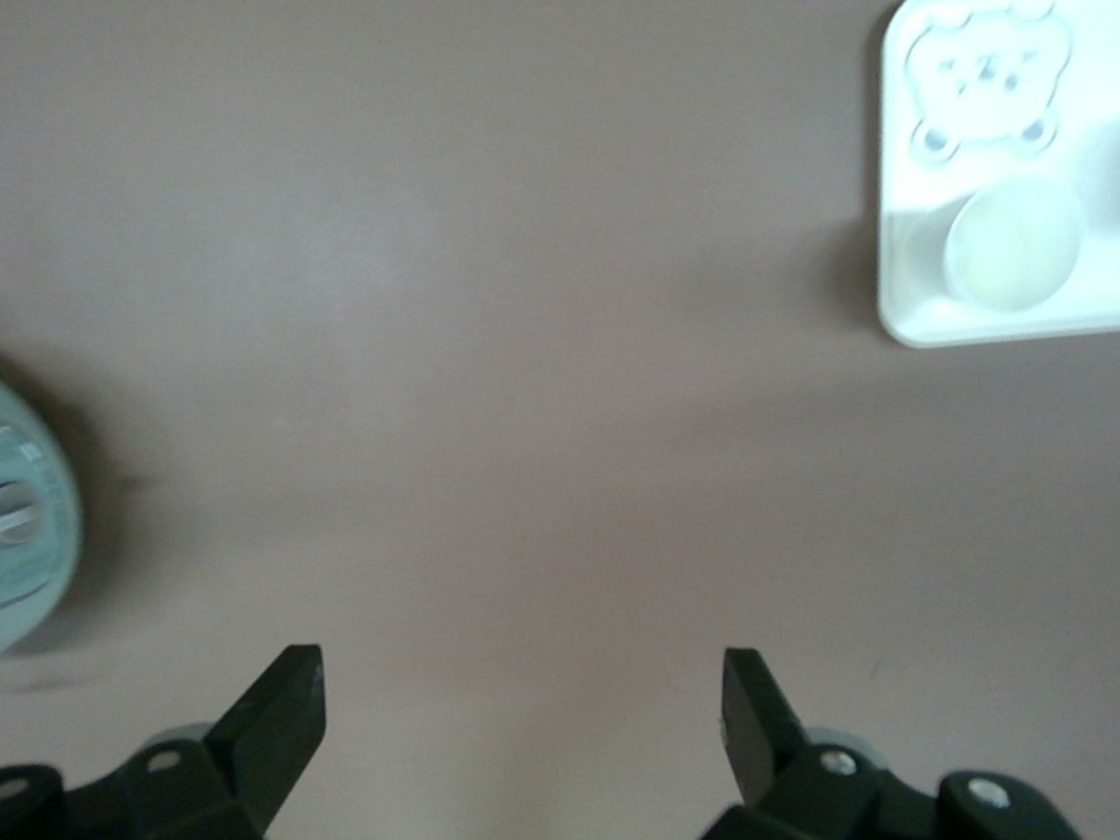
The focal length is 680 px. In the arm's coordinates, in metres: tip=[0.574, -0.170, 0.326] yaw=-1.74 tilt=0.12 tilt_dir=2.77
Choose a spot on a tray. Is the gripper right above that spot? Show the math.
Tray: pixel (910, 298)
Spot straight below the gripper: (562, 420)
Gap right in the picture ≈ 0.240 m
Gap up in the picture ≈ 0.085 m
Picture right, in the arm's axes = (cos(yaw), sin(yaw)) = (cos(-1.74), sin(-1.74)) = (-0.168, -0.986)
Picture up, in the arm's axes = (-sin(yaw), cos(yaw)) = (0.986, -0.168)
Move = gap right × picture right + gap up × picture up = 0.240 × (-0.168, -0.986) + 0.085 × (0.986, -0.168) = (0.043, -0.251) m
Target = tip + move = (0.574, -0.170) + (0.043, -0.251) = (0.617, -0.421) m
Distance to move = √(0.043² + (-0.251)²) = 0.255 m
Lined up (within 0.02 m)? 0.255 ≥ 0.02, so no
